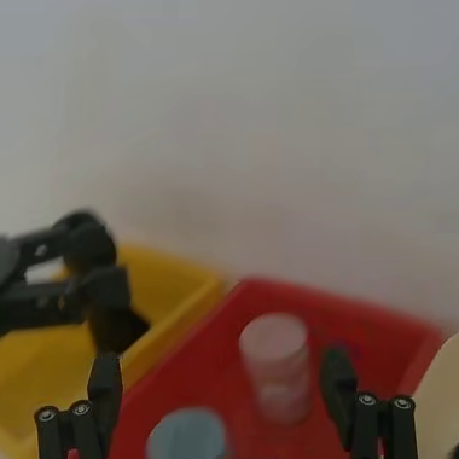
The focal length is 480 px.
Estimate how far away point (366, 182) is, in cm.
34.8
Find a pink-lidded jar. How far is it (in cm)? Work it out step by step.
Pixel: (273, 341)
Edge pixels: (270, 314), (282, 422)
Size in pixels = sqrt((282 - 270)**2 + (422 - 314)**2) = 109 px
Actual size ~ 8.7 cm
Distance from the camera = focal length * actual size / size in pixels = 480 * 8.7 / 109 = 38.3 cm
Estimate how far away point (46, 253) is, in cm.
38.9
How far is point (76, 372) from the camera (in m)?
0.485
